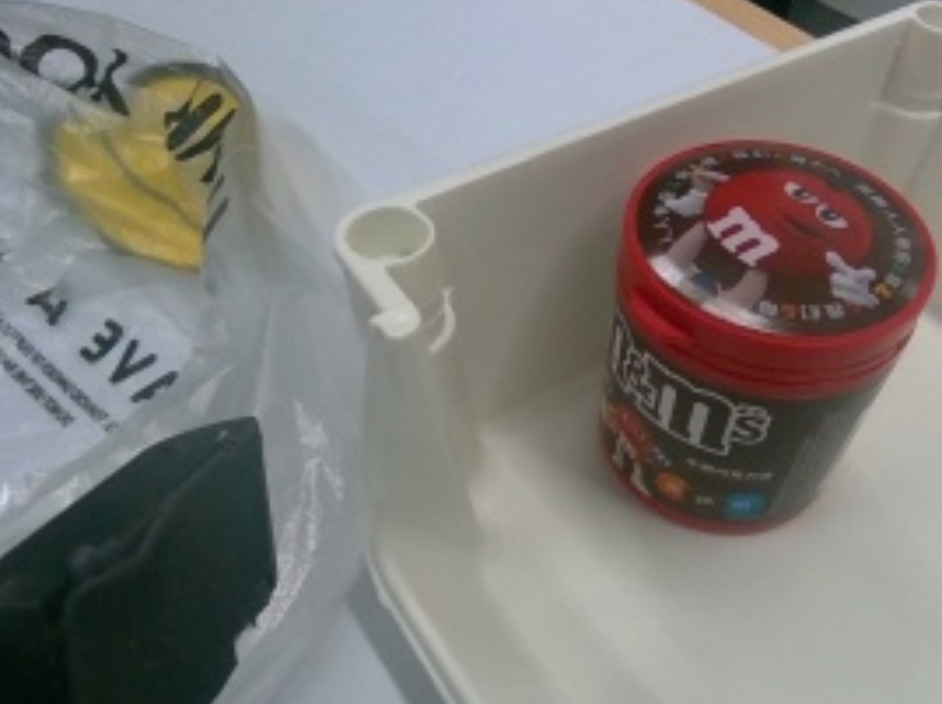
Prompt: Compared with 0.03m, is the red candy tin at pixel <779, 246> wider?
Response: yes

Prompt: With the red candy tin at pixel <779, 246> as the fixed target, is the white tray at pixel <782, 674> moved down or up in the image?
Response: up

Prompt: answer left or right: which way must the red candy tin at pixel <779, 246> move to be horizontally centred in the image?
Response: left

